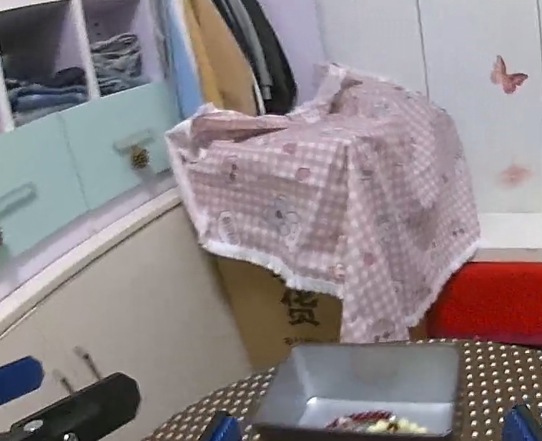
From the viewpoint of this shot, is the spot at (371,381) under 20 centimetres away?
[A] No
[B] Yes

[A] No

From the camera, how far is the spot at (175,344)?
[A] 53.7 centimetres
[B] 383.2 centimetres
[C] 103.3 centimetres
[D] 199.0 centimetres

[C] 103.3 centimetres

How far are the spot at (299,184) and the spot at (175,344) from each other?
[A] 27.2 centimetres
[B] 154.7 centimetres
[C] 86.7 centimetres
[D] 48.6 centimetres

[D] 48.6 centimetres

